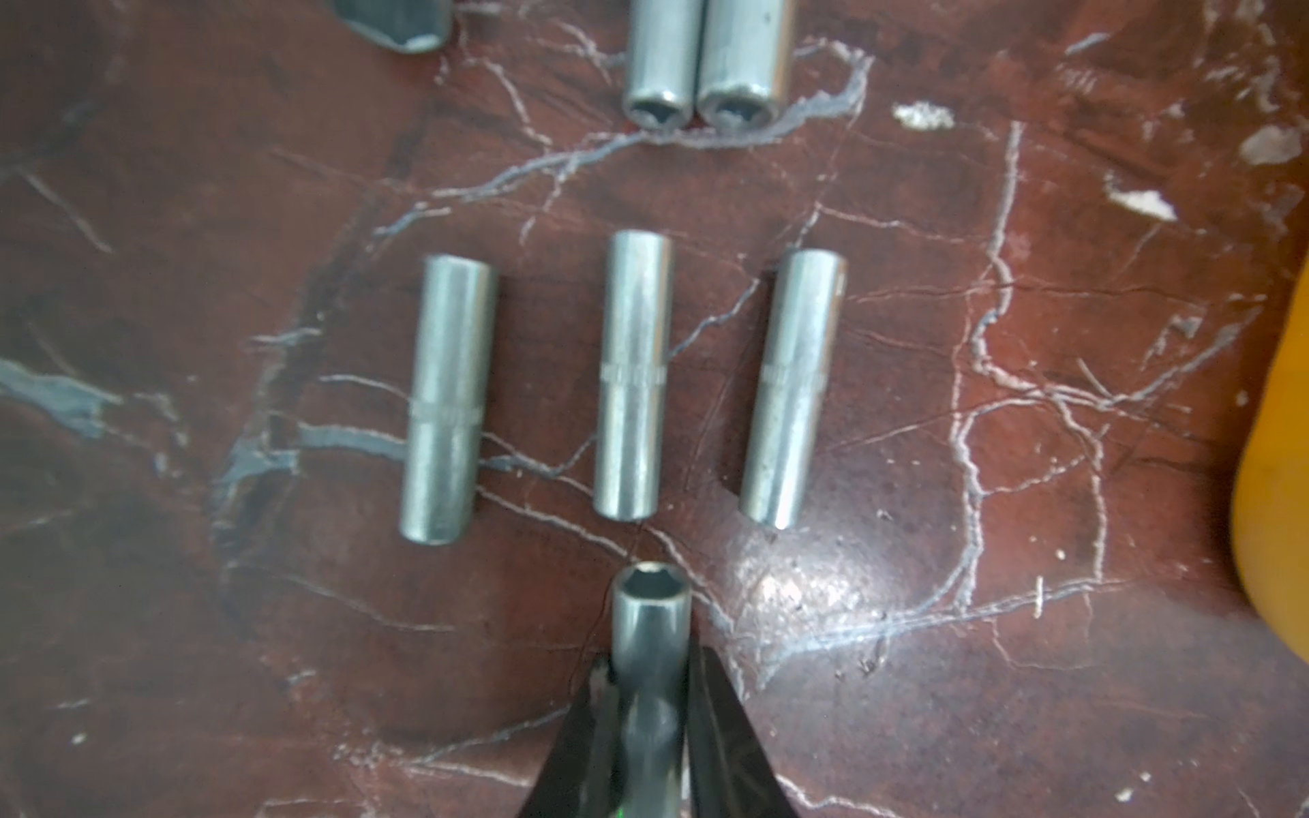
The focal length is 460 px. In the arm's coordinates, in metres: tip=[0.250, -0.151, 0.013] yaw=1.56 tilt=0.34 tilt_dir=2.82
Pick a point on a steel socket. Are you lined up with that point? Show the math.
Steel socket: at (648, 615)
Where the gripper would land: (653, 666)
Error right in the picture ≈ -0.002 m
Error up in the picture ≈ 0.017 m
Picture right, in the arm's axes = (cos(yaw), sin(yaw)) = (cos(1.56), sin(1.56)) = (0.011, 1.000)
Picture up, in the arm's axes = (-sin(yaw), cos(yaw)) = (-1.000, 0.011)
Move = error right × picture right + error up × picture up = -0.002 × (0.011, 1.000) + 0.017 × (-1.000, 0.011) = (-0.017, -0.002) m
Goal = tip + move = (0.250, -0.151) + (-0.017, -0.002) = (0.233, -0.153) m
Distance to move = √((-0.017)² + (-0.002)²) = 0.017 m
Lined up (within 0.02 m)? 0.017 < 0.02, so yes
